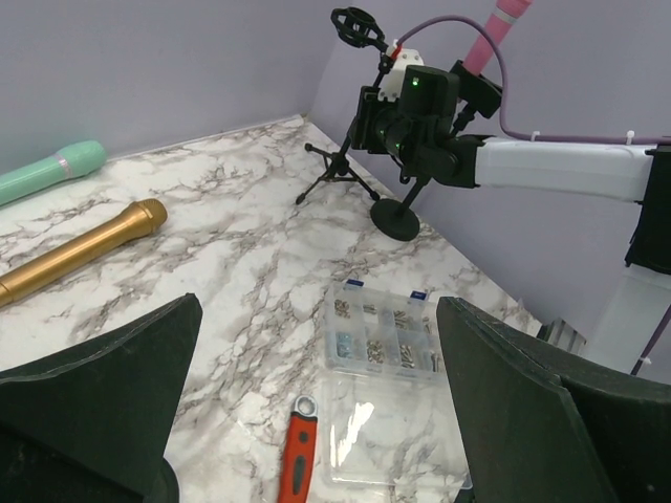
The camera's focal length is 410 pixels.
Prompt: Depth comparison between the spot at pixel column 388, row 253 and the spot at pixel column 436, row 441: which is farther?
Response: The spot at pixel column 388, row 253.

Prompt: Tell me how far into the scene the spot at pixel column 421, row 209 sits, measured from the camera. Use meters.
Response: Around 0.940 meters.

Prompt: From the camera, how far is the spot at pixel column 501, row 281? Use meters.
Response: Around 0.890 meters.

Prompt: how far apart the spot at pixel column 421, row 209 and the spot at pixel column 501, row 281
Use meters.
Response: Around 0.236 meters.

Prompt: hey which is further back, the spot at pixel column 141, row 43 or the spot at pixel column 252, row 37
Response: The spot at pixel column 252, row 37.

